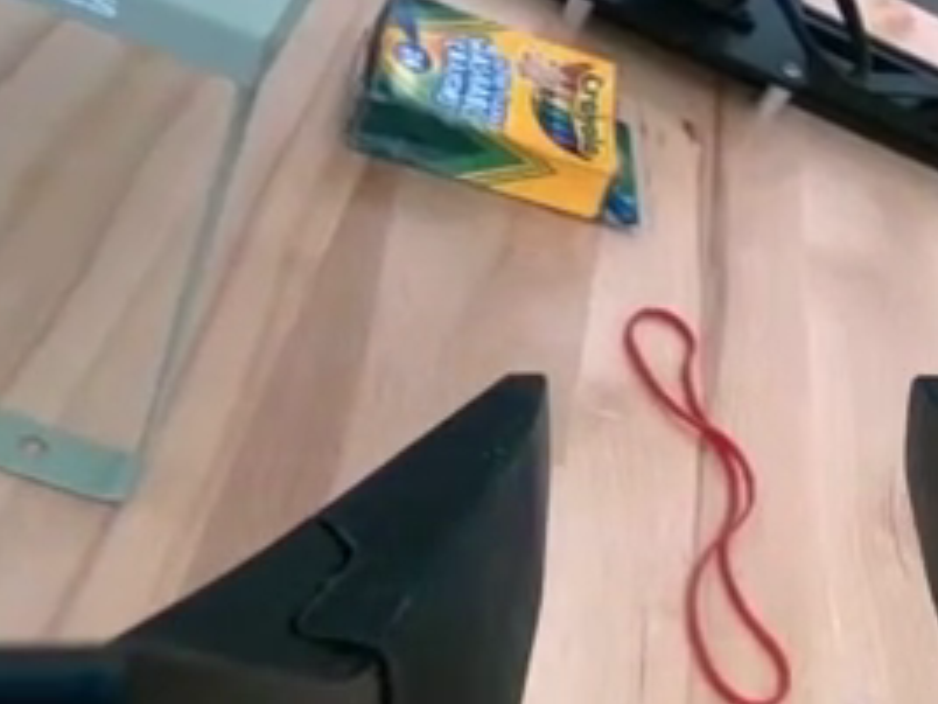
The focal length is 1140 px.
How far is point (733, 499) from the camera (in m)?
0.376
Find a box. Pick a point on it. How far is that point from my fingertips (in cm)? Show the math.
Where the fingertips would meet: at (737, 436), depth ≈ 11.0 cm
Box: at (488, 103), depth ≈ 43.4 cm
Ahead = object depth - fingertip depth = 43.4 - 11.0 = 32.4 cm
Right of the fingertips ≈ -6.5 cm
Down from the fingertips ≈ -7.1 cm
Straight-line distance = √(ahead² + right² + down²) = √(32.4² + (-6.5)² + (-7.1)²) = 33.8 cm
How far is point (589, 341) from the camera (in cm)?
39.9
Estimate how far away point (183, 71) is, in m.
0.406
